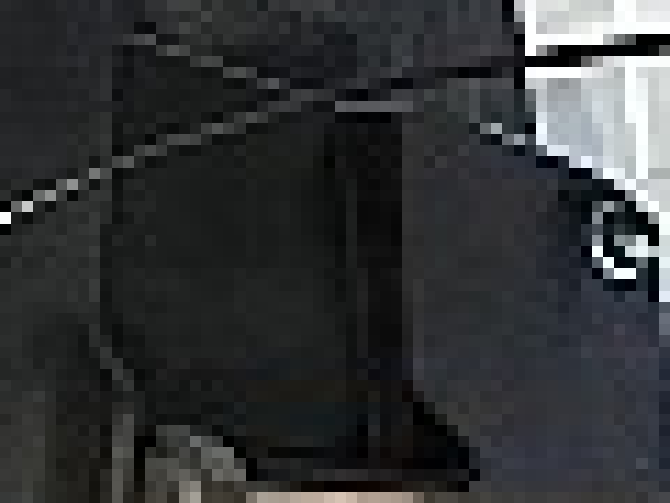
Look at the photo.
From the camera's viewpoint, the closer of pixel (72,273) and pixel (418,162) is pixel (72,273).
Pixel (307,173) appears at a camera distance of 66 centimeters.
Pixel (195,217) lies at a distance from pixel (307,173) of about 10 centimeters.
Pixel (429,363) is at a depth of 61 centimeters.
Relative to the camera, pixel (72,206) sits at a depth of 49 centimeters.
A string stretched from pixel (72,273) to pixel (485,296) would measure 28 centimeters.
